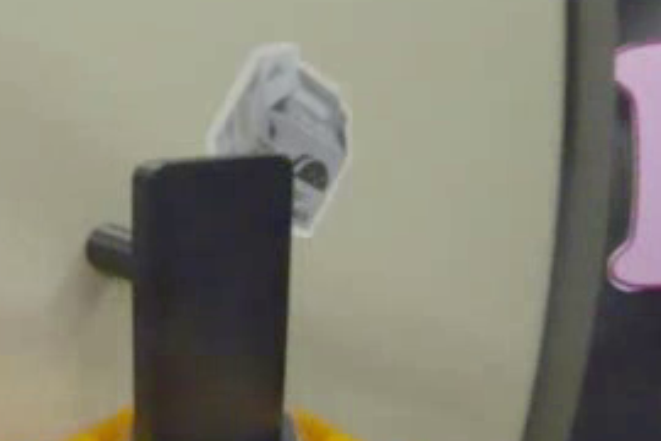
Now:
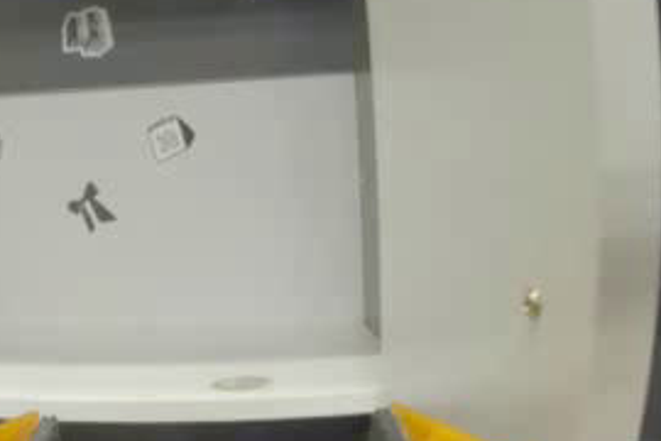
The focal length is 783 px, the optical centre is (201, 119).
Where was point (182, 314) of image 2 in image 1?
hidden
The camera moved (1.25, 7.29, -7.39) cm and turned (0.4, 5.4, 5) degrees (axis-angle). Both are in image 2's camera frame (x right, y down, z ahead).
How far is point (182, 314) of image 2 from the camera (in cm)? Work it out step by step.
Same point in image 1: hidden, so can't triangulate
Depth by eye ~ 70.2 cm
